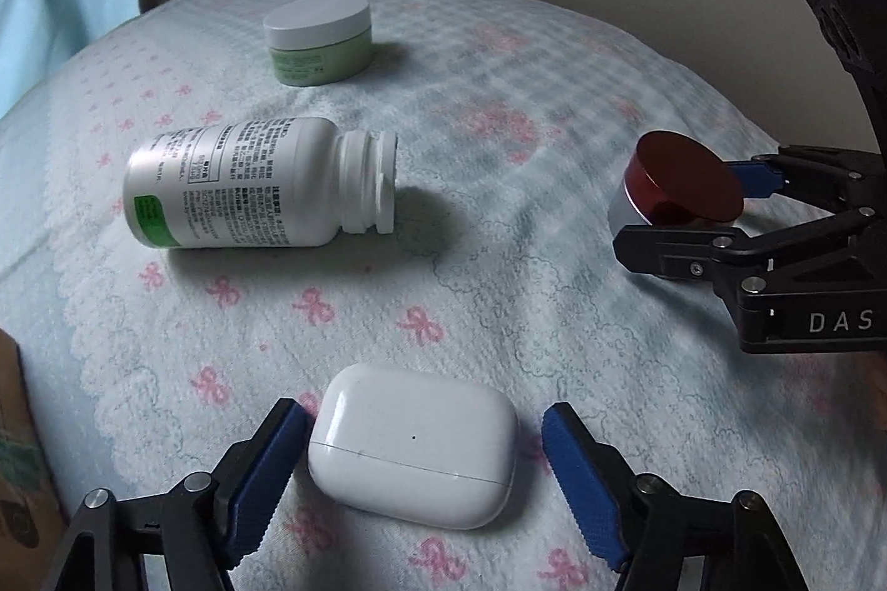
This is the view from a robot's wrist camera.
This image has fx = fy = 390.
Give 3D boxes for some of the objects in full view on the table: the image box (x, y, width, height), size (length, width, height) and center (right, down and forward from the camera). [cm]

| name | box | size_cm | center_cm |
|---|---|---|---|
| white pill bottle | [123, 118, 274, 130] | [10.0, 3.2, 4.4] | [-6.7, -3.6, 12.2] |

